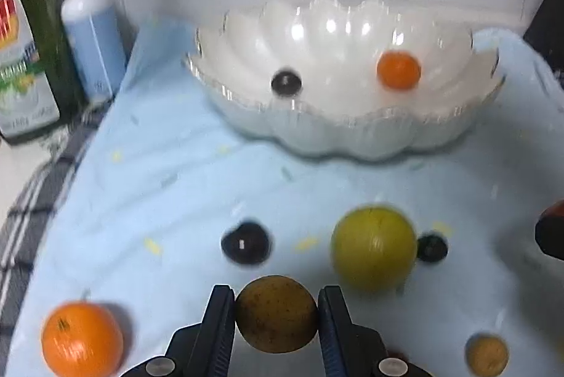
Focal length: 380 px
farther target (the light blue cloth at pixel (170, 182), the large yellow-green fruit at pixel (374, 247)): light blue cloth
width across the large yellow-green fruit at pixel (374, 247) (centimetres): 4.6
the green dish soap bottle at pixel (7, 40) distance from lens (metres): 0.274
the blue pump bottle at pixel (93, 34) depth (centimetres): 33.3
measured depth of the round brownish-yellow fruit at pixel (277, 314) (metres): 0.108
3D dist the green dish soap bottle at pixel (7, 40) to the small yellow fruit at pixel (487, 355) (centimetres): 44.8
